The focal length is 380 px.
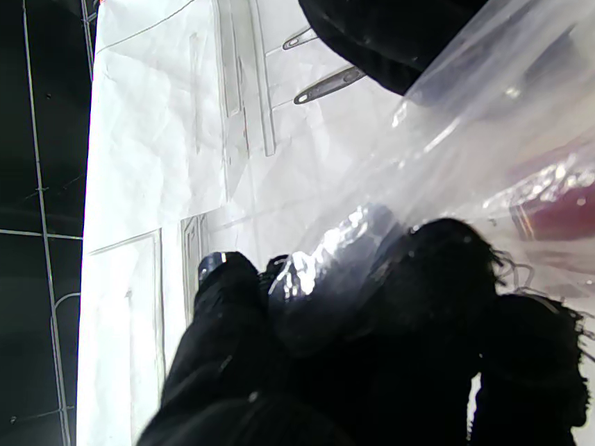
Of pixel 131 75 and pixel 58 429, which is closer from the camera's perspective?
pixel 131 75

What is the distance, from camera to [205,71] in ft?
2.433

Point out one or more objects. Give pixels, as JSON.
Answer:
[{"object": "canister", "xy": [584, 211]}]

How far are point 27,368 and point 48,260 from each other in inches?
19.17

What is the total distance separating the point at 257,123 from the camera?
2.179 feet

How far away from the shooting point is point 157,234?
69.9cm

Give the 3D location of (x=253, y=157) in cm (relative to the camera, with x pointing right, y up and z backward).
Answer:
(-7.2, 11.0, -65.2)

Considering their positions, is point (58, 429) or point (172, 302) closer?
point (172, 302)

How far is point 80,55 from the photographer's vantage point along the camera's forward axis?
2273 mm

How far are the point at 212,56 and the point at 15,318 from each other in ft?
5.390

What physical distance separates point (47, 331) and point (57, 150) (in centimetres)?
89.8

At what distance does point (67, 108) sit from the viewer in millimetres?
2139

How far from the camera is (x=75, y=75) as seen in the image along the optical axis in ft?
7.255

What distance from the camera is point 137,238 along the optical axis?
717mm

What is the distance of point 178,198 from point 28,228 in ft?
5.137

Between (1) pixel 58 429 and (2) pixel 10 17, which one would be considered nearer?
(1) pixel 58 429

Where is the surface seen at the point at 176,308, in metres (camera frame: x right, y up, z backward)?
(-0.198, -0.142, -0.642)

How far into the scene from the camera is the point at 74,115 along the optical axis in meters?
2.150
